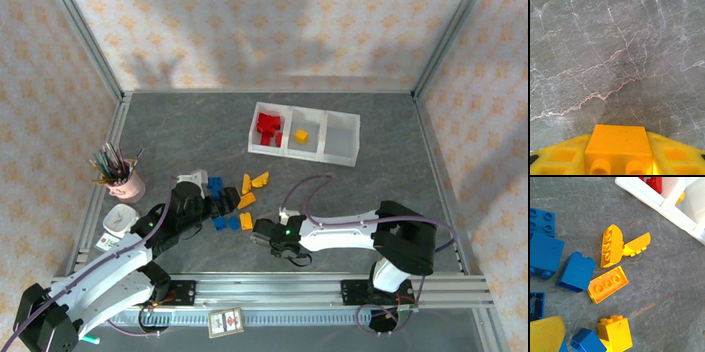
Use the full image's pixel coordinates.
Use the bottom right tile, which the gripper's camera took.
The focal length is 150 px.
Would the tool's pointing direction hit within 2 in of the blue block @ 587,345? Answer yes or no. No
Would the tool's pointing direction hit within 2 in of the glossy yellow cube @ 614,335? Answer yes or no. No
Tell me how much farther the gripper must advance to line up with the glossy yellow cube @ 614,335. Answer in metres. About 0.063 m, forward only.
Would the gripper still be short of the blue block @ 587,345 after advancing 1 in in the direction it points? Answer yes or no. Yes
